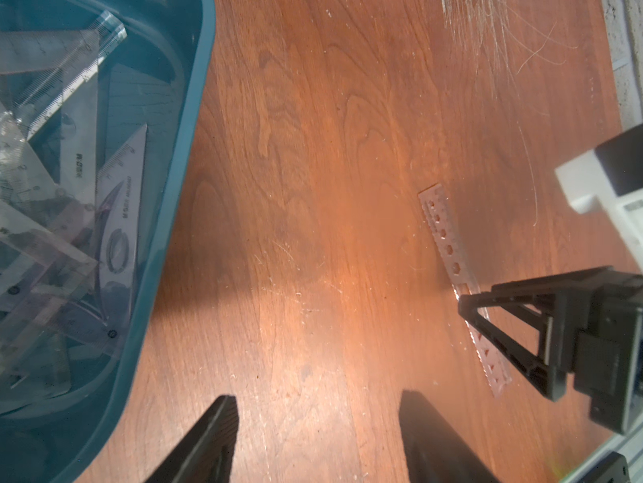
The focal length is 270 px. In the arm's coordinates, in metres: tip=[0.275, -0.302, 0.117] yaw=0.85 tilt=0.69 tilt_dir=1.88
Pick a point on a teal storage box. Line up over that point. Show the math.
Teal storage box: at (191, 125)
Spot straight below the gripper: (264, 337)
Gap right in the image ~ -0.049 m
Gap up in the image ~ 0.104 m
Image right, in the arm's axes = (cos(yaw), sin(yaw)) = (cos(0.85), sin(0.85)) = (0.660, 0.751)
Image up, in the arm's axes = (-sin(yaw), cos(yaw)) = (-0.751, 0.660)
Move = gap right * image right + gap up * image up = -0.049 * (0.660, 0.751) + 0.104 * (-0.751, 0.660) = (-0.110, 0.032) m
Target = tip + move = (0.275, -0.302) + (-0.110, 0.032) = (0.165, -0.270) m
Length of the move = sqrt((-0.110)**2 + 0.032**2) = 0.115 m
Lined up already (within 0.02 m)? 0.115 >= 0.02, so no
